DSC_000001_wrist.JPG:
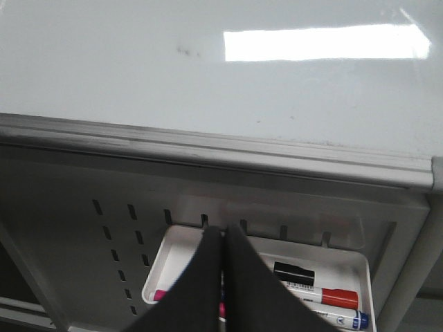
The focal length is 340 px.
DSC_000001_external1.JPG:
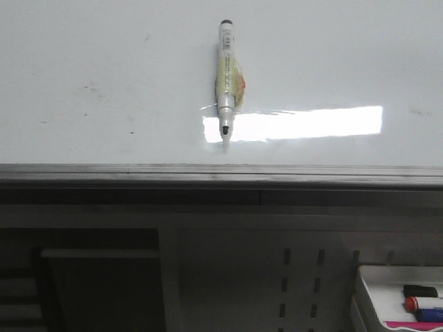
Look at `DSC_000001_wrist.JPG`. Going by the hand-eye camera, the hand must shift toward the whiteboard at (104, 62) up.
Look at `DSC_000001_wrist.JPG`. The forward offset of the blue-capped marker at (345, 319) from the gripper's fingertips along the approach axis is 0.127 m.
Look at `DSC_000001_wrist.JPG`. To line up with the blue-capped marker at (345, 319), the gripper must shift right.
